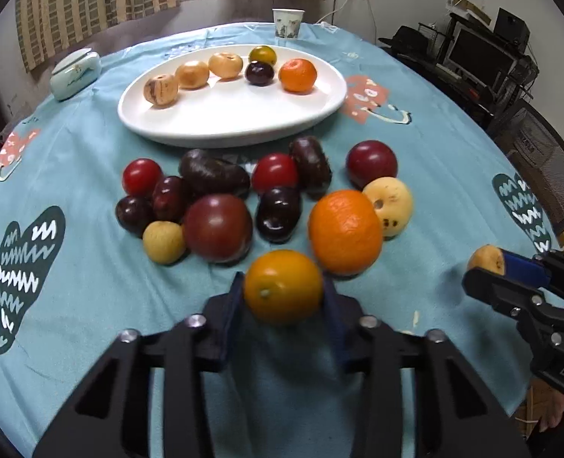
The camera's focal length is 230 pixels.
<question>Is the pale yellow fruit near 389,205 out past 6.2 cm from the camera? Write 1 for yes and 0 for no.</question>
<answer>1</answer>
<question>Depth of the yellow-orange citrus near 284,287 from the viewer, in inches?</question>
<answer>about 3.7 in</answer>
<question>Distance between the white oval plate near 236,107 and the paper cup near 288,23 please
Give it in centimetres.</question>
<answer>about 36.2 cm</answer>
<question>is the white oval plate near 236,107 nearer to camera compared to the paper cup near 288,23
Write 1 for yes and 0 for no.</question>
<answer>1</answer>
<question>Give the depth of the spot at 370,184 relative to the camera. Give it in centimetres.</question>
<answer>about 14.1 cm</answer>
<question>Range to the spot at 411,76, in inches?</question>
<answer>about 12.1 in</answer>
